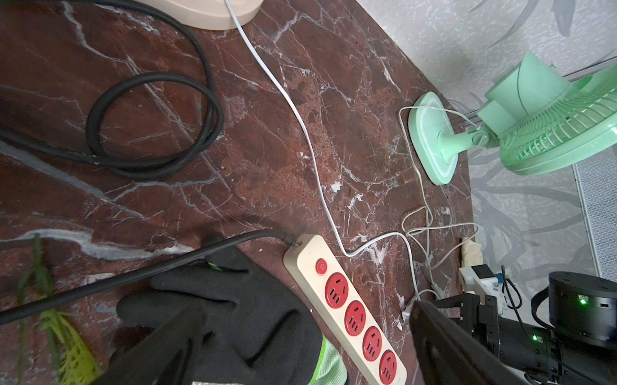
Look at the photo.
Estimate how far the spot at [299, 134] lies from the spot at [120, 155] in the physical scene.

18.8 centimetres

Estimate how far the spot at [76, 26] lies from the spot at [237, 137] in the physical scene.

14.3 centimetres

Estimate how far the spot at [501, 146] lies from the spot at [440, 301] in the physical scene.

31.5 centimetres

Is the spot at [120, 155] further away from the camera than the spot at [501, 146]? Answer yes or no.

no

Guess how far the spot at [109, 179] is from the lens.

17.0 centimetres

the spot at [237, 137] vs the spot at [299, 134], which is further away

the spot at [299, 134]

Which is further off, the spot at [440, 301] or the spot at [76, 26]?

the spot at [440, 301]

